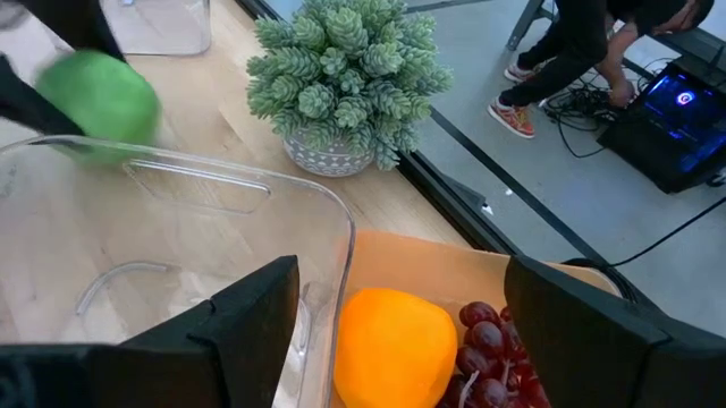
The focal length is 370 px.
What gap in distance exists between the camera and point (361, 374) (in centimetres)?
19.2

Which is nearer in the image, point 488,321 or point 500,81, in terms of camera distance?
point 488,321

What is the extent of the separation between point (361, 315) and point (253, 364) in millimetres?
135

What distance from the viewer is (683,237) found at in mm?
1657

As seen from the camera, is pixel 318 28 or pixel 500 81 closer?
pixel 318 28

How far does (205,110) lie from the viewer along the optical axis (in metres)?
0.356

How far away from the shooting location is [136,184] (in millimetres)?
293

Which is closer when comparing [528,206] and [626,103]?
[528,206]

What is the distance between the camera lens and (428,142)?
5.592 ft

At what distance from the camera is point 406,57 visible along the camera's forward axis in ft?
0.816

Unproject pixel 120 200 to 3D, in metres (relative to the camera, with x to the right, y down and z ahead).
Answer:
(-0.189, -0.006, 0.282)

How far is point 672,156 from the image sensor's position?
178.3 cm

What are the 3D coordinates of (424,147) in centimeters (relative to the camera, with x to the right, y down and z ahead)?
(27.3, -27.2, 167.1)

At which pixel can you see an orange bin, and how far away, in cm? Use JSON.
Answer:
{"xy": [380, 264], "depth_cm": 24.7}

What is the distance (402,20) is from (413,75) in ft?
0.136

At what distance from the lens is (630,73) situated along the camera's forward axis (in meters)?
2.064

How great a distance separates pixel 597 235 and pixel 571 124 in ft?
2.512

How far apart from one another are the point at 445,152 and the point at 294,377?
155.1cm
